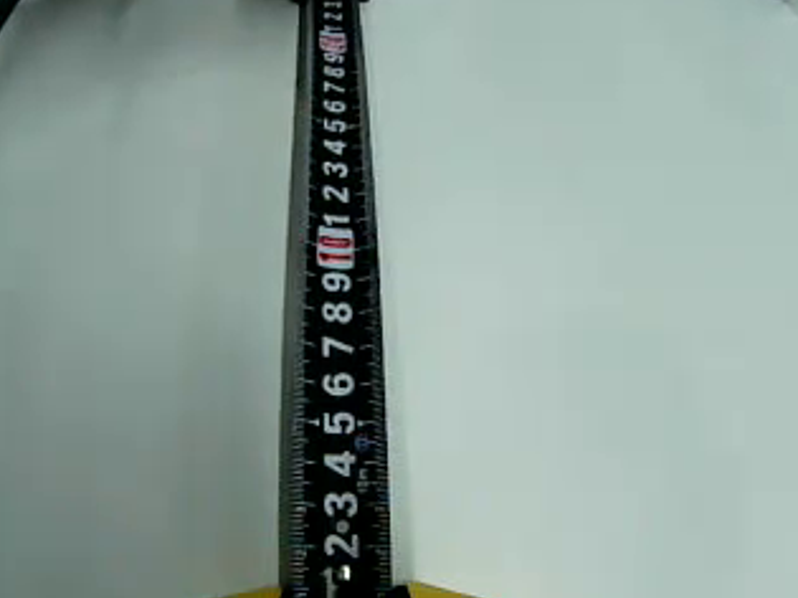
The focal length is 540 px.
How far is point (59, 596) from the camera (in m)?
0.12
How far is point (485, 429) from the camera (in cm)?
14.1
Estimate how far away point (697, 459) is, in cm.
13.6
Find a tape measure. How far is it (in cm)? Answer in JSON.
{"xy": [335, 447], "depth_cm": 11.9}
